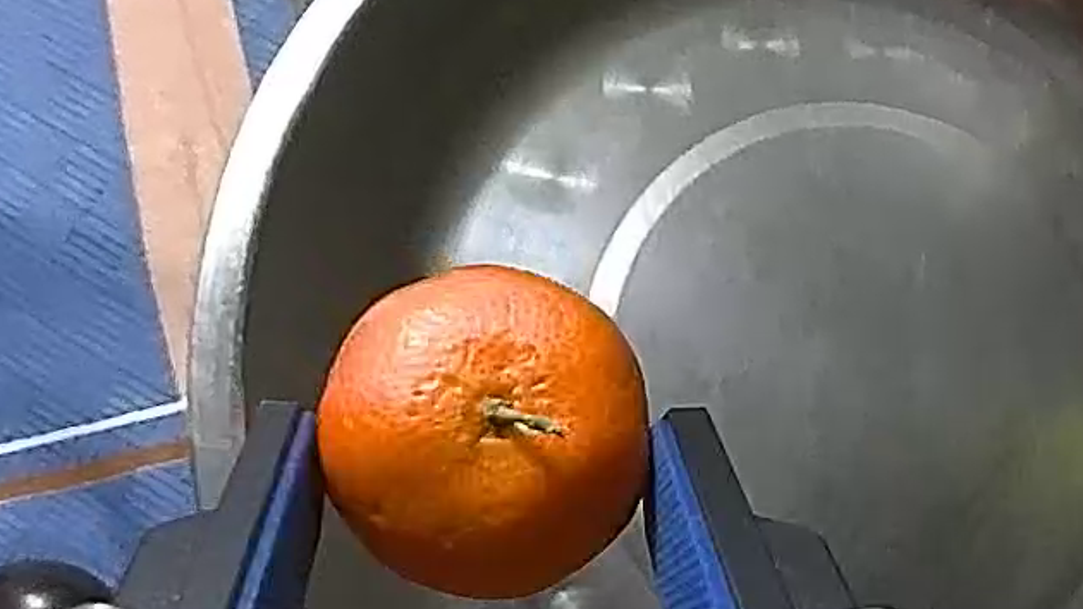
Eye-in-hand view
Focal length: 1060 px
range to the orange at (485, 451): 10.8 centimeters
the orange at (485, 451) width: 3.7 centimeters
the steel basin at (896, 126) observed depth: 20.8 centimeters
